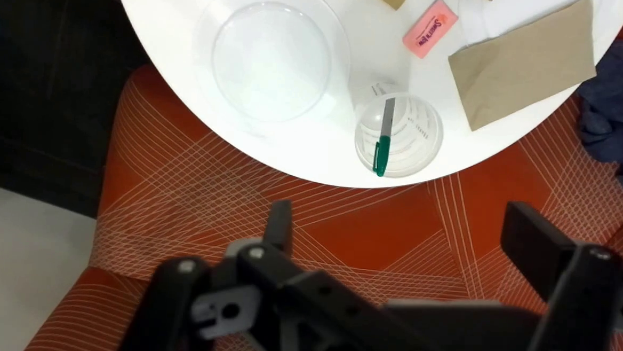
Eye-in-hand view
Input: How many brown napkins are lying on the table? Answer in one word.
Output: One
Input: How far does the camera sit from the green-capped marker pen near column 385, row 137, in cm?
Output: 41.6 cm
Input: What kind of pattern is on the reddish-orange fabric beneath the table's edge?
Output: Thin, pale crisscrossing lines
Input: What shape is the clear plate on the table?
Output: Round
